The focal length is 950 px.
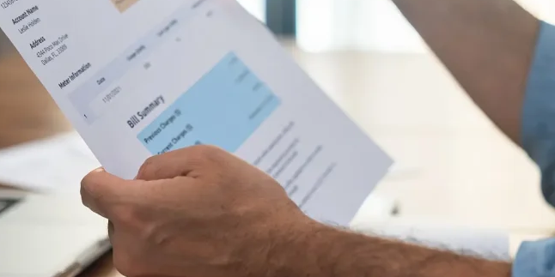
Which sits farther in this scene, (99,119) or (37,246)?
(37,246)

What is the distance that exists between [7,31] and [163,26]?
0.12m

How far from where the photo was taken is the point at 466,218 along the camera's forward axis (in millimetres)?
858

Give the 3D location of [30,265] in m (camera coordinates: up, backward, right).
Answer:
(-0.09, -0.68, -0.17)

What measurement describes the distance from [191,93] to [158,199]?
114 millimetres

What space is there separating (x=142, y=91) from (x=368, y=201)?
1.14 ft

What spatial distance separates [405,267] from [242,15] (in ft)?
0.82

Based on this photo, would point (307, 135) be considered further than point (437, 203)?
No

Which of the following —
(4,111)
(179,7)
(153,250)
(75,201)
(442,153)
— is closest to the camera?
(153,250)

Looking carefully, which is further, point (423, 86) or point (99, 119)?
point (423, 86)

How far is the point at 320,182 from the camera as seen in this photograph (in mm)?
672

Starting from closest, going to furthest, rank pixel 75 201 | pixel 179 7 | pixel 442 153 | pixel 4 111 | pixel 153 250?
pixel 153 250
pixel 179 7
pixel 75 201
pixel 442 153
pixel 4 111

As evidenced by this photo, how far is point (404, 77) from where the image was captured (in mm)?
1618

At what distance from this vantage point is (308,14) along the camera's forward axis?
265 cm

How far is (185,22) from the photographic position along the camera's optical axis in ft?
2.14

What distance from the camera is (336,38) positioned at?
103 inches

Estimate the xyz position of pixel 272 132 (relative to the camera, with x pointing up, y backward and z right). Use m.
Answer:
(0.00, -0.66, 0.00)

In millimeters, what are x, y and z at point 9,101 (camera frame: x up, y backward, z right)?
(55, -1411, -396)

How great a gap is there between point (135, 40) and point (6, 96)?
902mm

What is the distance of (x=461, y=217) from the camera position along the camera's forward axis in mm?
861

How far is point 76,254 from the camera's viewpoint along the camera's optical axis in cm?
70

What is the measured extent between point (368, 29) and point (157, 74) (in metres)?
2.03

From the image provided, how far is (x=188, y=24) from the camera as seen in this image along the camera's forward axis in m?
0.65
